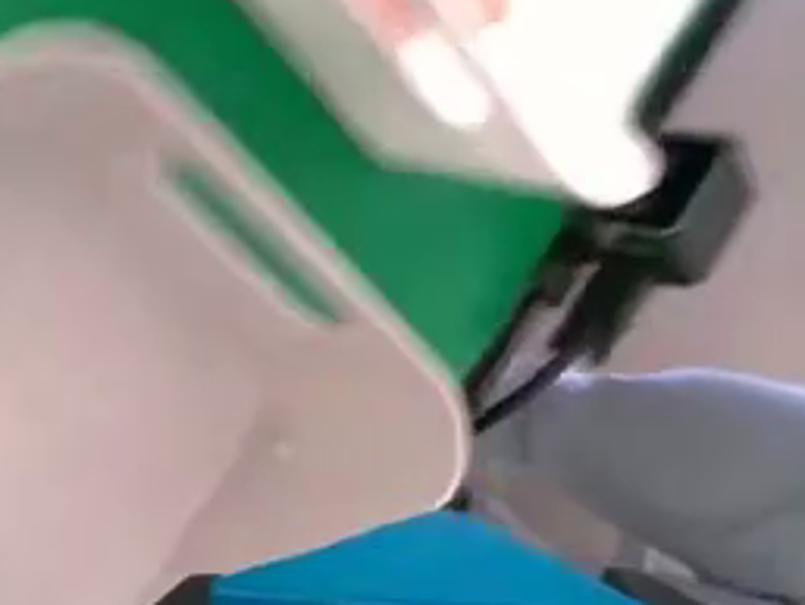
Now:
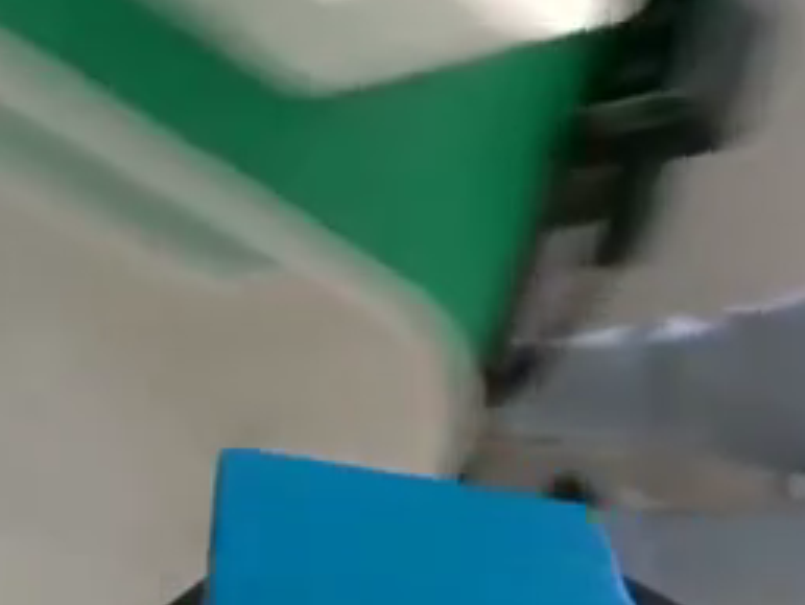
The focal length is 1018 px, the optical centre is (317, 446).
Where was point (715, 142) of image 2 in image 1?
[689, 280]
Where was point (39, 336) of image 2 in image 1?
[133, 311]
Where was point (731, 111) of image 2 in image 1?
[710, 260]
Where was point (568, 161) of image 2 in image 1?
[560, 257]
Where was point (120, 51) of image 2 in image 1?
[253, 92]
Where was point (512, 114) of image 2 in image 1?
[533, 214]
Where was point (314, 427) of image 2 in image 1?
[340, 444]
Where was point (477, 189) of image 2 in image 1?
[491, 268]
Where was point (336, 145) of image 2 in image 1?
[395, 208]
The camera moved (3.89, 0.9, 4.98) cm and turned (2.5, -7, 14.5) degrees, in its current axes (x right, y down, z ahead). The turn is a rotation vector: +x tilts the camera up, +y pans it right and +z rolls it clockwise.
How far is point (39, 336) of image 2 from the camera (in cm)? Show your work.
Same point in image 1: (133, 311)
Lens distortion: small
Without the rotation = (133, 311) rotated by (-2.5, 7, -14.5) degrees = (237, 391)
Disparity in x = 237 - 39 = 198 px
Pixels from centre = 237 - 317 = -80 px
Depth = (focal length * move right - pixels from centre * move ahead) / disparity = (1018 * 3.89 - (-80) * 4.98) / 198 = (3960.02 - (-398.4)) / 198 = 4358.42 / 198 = 22.0 cm
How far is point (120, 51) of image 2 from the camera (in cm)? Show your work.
Same point in image 1: (253, 92)
Lens distortion: small
Without the rotation = (253, 92) rotated by (-2.5, 7, -14.5) degrees = (297, 154)
Disparity in x = 297 - 120 = 177 px
Pixels from centre = 297 - 317 = -20 px
Depth = (focal length * move right - pixels from centre * move ahead) / disparity = (1018 * 3.89 - (-20) * 4.98) / 177 = (3960.02 - (-99.6)) / 177 = 4059.62 / 177 = 22.9 cm
